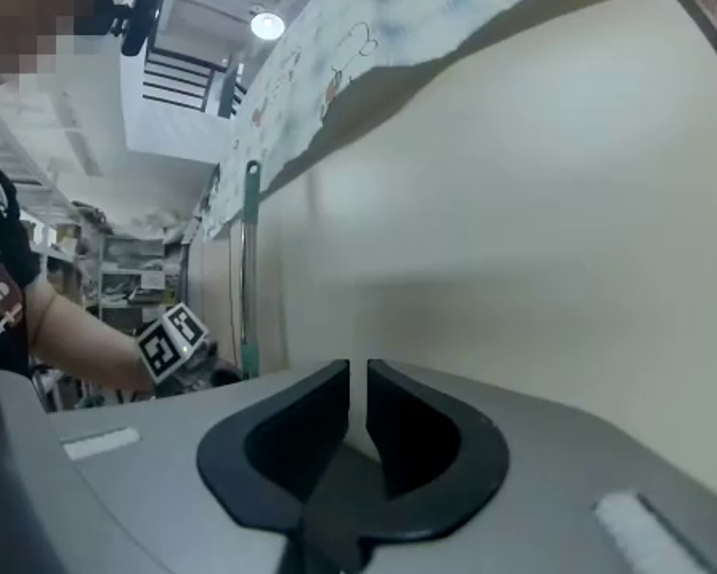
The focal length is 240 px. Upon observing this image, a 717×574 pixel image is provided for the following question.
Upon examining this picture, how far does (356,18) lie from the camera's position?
16.2 cm

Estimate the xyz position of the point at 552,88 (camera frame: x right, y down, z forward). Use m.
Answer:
(0.125, -0.118, 0.096)

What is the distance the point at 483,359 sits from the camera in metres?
0.158

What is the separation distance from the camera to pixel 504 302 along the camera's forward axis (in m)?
0.144

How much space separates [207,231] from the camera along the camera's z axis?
1005mm

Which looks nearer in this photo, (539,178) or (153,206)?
(539,178)

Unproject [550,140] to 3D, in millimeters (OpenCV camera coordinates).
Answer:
(119, -84, 107)

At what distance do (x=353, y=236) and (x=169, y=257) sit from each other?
3.285 meters

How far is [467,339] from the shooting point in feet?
0.543

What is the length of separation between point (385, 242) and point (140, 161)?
9.684 ft

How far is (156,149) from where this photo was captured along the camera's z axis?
1711mm

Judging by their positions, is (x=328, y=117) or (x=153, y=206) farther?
(x=153, y=206)

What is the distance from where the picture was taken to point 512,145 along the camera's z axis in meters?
0.125

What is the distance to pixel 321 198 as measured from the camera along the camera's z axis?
0.941ft

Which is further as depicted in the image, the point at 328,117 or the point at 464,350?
the point at 328,117

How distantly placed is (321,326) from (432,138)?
23.9 centimetres

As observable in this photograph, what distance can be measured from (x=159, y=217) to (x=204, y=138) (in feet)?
3.806

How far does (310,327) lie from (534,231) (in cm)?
27.5

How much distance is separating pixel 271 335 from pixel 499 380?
37.7 centimetres

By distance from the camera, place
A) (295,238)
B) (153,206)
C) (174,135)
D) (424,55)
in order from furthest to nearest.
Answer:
(153,206)
(174,135)
(295,238)
(424,55)

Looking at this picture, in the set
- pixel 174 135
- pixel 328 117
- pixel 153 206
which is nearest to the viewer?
pixel 328 117

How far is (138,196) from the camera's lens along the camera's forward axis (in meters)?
2.228

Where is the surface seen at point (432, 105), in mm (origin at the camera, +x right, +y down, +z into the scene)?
(63, -149, 161)
